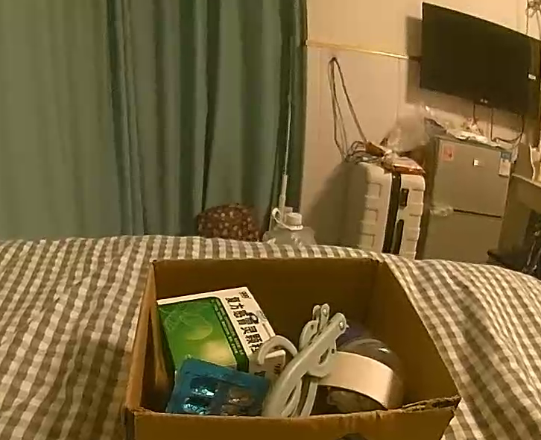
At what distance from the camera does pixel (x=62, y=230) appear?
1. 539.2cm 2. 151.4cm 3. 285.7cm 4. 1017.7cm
2
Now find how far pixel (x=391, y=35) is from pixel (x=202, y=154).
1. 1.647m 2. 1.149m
2
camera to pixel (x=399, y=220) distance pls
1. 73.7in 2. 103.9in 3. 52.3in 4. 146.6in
1
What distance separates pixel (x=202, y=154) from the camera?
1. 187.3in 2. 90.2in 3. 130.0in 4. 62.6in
2
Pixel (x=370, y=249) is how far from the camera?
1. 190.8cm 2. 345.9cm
1
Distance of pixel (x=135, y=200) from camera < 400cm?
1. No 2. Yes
2
